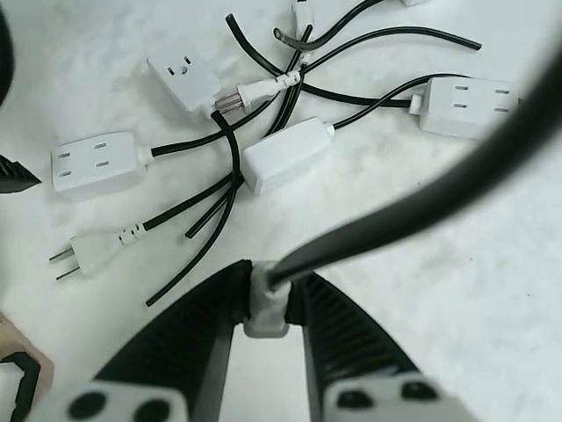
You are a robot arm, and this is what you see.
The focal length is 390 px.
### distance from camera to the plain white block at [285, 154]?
208 mm

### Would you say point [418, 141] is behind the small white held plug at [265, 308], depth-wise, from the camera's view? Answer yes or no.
Yes

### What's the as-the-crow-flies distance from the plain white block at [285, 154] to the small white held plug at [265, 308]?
105 mm

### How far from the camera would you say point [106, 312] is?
217 mm

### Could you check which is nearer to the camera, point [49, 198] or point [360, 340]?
Point [360, 340]

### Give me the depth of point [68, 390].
73 mm

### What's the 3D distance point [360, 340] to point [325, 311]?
15 mm

